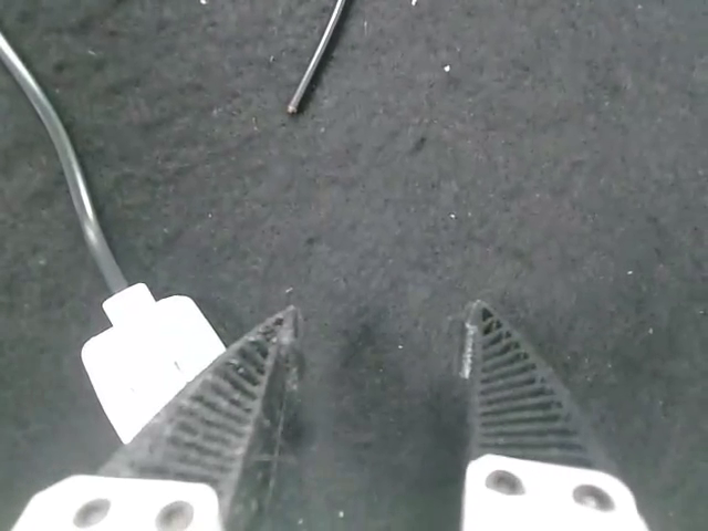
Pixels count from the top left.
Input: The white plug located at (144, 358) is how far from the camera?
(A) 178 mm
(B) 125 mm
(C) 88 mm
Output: B
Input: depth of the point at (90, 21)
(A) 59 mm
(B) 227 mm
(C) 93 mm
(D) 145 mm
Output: D
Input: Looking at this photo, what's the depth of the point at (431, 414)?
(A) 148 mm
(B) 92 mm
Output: A
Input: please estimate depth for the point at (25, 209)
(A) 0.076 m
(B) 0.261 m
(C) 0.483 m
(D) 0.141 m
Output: D
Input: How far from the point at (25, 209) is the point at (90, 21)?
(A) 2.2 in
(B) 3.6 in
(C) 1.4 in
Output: A
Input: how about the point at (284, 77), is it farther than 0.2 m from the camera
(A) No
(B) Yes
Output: A
